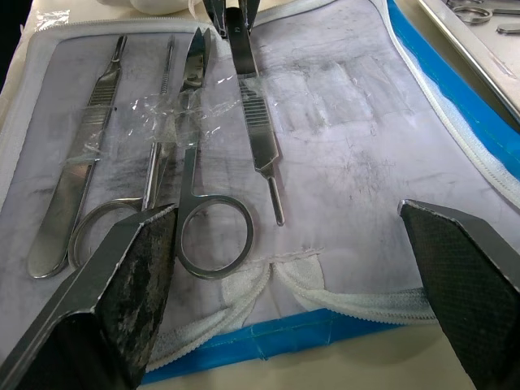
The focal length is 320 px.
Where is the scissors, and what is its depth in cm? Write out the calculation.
Position in the image: (192, 203)
Opposite edges: (179, 202), (248, 211)
Span in the image = sqrt((248 - 179)^2 + (211 - 202)^2) = 70 px
Physical span: about 2.3 cm
Depth = focal length * physical span / span in the image = 320 * 2.3 / 70 = 10.5 cm
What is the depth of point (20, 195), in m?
0.108
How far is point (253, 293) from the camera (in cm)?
8.9
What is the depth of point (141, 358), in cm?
6.9
